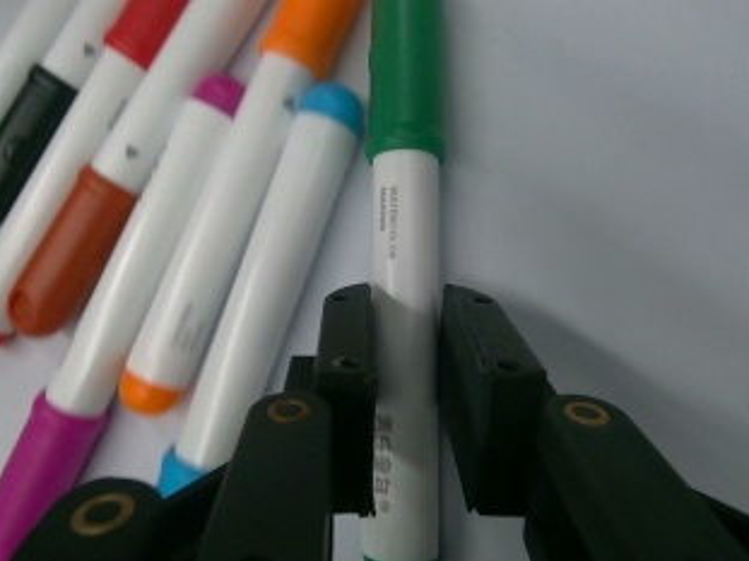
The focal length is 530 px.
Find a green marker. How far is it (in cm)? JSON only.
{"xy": [405, 114], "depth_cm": 9.8}
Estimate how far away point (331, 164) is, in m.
0.124
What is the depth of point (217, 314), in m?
0.129
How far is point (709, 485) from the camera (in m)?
0.099
